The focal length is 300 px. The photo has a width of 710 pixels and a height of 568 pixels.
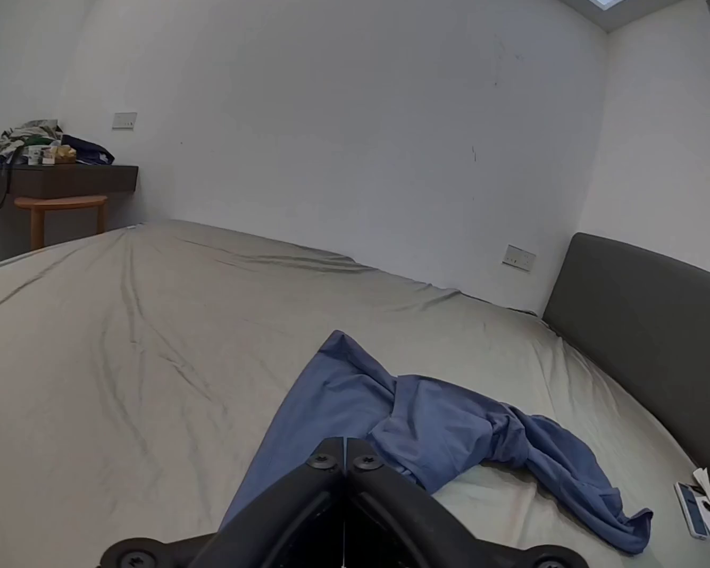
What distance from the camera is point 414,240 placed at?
1.367 metres

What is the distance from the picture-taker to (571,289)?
1.218m

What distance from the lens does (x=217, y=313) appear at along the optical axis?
588 millimetres

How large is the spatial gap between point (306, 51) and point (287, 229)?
0.867m

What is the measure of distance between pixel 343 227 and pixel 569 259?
1131 mm

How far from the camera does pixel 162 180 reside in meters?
1.297

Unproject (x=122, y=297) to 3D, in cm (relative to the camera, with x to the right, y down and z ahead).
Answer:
(-49.1, 1.9, 52.0)

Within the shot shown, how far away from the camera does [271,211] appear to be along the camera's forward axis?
1.344 m

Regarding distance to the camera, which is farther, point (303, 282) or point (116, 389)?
point (303, 282)

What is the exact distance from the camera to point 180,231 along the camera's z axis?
3.710 ft

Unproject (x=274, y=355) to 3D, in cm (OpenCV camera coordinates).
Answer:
(-14.1, 12.3, 50.8)

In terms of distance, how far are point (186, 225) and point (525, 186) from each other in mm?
1611

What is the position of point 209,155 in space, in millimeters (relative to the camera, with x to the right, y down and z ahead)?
(-688, -627, 1270)

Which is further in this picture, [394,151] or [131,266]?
[394,151]

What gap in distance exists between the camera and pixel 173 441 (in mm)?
270

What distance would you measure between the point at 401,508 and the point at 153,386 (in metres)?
0.406

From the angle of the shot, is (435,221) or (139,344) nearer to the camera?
(139,344)

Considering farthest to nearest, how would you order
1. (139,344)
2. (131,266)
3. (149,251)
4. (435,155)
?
(435,155)
(149,251)
(131,266)
(139,344)

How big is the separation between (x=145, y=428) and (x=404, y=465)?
300 millimetres

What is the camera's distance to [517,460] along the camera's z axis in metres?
0.335

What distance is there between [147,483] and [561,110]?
1.915 m

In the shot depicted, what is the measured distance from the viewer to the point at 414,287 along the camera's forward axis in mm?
1241

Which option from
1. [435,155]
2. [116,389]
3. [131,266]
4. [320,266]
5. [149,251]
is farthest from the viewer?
[435,155]
